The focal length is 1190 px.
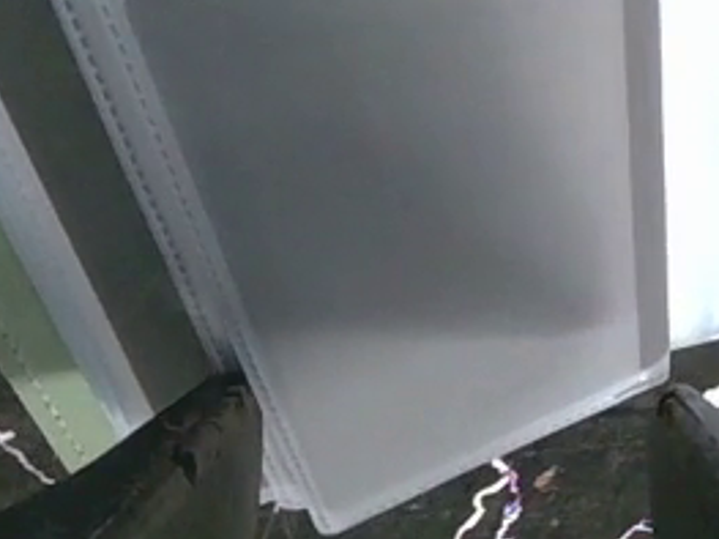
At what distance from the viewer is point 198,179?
5.09 inches

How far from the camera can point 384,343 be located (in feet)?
0.507

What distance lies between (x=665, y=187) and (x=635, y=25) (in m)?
0.028

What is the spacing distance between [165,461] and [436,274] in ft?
0.157

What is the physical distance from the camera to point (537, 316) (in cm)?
16.1

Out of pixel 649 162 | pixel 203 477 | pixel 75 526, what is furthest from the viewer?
pixel 649 162

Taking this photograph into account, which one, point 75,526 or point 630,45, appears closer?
point 75,526

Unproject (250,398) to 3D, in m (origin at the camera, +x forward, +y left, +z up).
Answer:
(0.147, 0.013, -0.016)

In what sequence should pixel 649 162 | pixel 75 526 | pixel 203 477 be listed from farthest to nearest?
pixel 649 162
pixel 203 477
pixel 75 526

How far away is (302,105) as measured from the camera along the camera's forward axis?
128 mm

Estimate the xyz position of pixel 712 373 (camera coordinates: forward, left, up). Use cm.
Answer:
(19.7, -6.0, -1.8)

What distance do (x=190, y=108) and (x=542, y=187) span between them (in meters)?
0.046

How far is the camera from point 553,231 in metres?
0.151

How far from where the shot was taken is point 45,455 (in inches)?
6.75

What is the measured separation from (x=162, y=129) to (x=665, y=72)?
61 millimetres

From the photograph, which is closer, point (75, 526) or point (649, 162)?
point (75, 526)

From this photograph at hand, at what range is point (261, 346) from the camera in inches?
5.84

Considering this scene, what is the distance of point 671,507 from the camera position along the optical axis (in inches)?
5.29

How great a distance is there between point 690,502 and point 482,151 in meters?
0.047

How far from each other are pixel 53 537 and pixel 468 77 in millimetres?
67

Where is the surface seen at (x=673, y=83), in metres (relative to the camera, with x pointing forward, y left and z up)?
(0.144, -0.039, 0.023)

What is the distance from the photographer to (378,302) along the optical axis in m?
0.149
